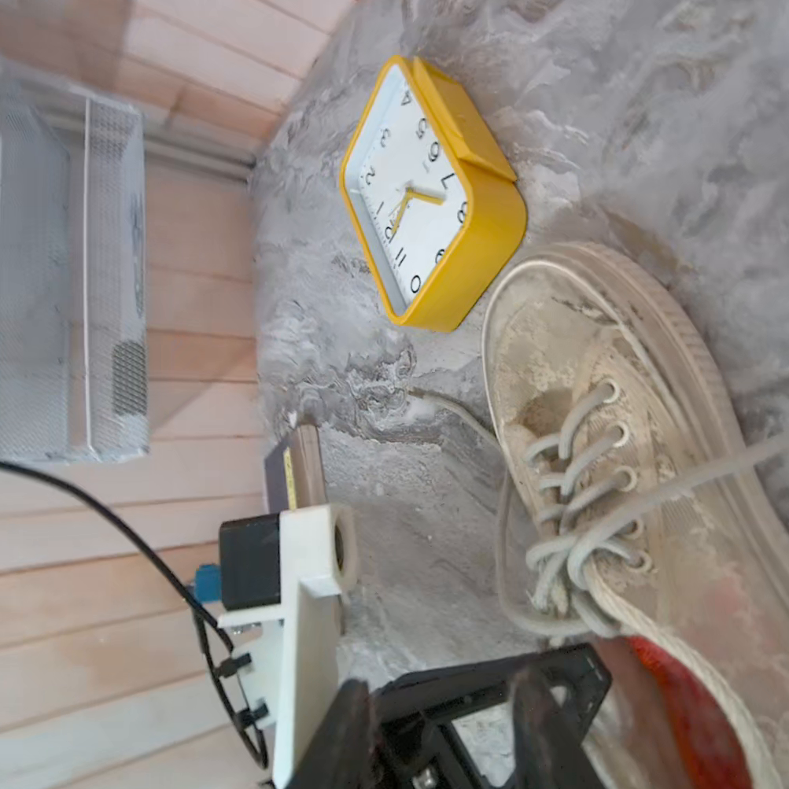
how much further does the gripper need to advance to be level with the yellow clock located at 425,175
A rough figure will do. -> The yellow clock located at 425,175 is 29 centimetres ahead.
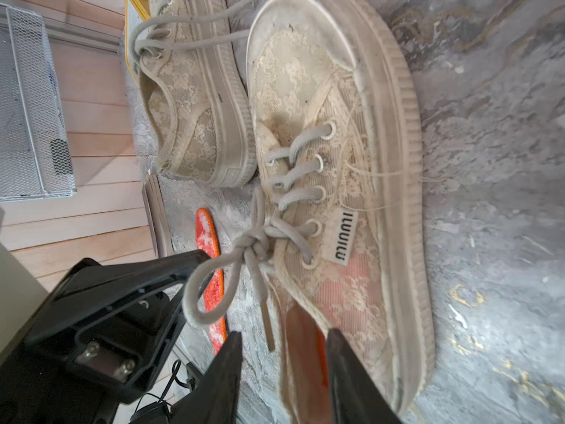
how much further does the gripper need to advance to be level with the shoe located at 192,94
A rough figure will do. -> The shoe located at 192,94 is 16 centimetres ahead.
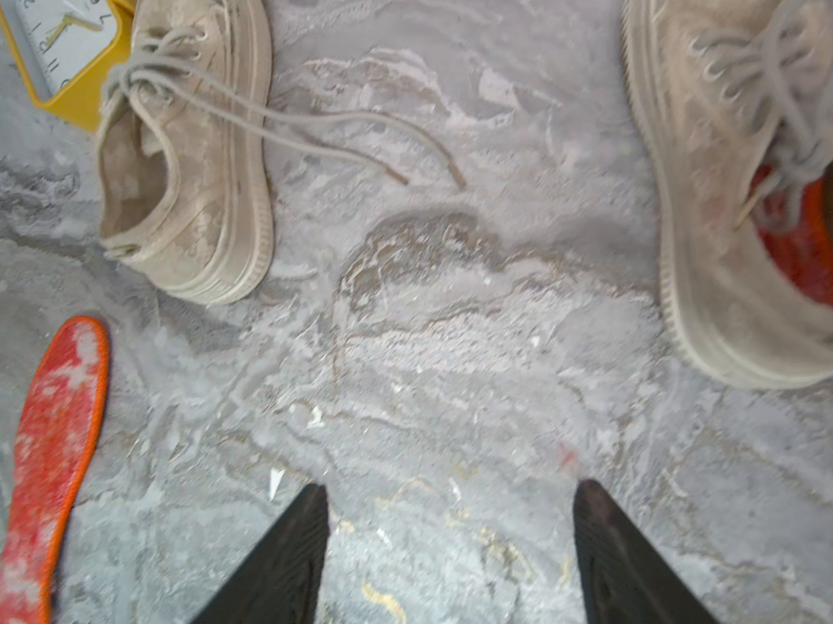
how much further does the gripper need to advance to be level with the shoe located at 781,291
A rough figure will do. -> The shoe located at 781,291 is 9 centimetres ahead.
